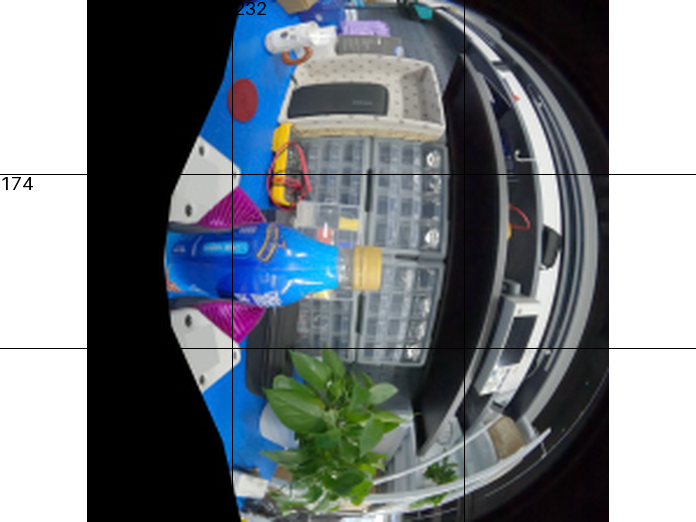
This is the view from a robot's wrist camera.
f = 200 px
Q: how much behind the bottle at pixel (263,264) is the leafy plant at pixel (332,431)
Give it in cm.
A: 12.1 centimeters
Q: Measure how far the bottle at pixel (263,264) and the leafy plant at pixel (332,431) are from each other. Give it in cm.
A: 27.4 centimeters
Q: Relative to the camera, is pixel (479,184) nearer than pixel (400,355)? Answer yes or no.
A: yes
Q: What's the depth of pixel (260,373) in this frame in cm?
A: 29.7 centimeters
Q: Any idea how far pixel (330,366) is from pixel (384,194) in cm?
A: 38.0 centimeters
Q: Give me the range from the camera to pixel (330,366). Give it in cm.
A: 37.1 centimeters
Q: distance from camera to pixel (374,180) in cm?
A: 42.3 centimeters
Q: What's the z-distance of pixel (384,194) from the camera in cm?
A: 42.5 centimeters
